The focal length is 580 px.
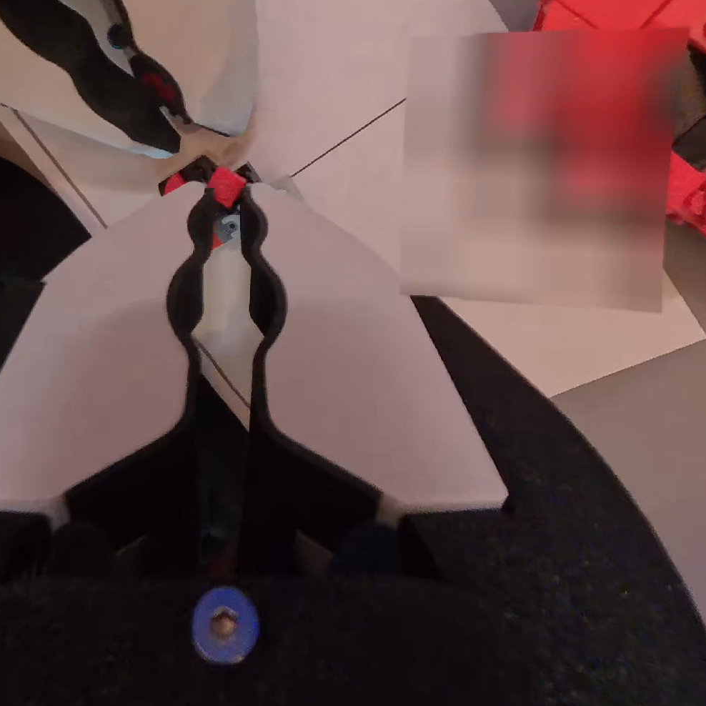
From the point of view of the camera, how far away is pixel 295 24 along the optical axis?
0.131 meters

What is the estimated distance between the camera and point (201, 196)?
109mm

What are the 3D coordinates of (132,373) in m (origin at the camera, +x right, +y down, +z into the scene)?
(-0.031, 0.002, 0.076)

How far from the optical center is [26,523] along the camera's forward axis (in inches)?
2.41

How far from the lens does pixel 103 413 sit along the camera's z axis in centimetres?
7.1

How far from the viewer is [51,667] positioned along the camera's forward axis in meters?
0.050

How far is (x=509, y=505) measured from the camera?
0.073m

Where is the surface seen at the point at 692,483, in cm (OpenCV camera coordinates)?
(9.0, 3.1, 19.7)

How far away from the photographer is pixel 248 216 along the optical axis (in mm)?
112

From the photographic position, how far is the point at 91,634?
0.052m

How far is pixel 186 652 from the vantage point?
0.053 metres

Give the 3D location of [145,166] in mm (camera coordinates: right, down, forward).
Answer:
(-61, -54, 152)
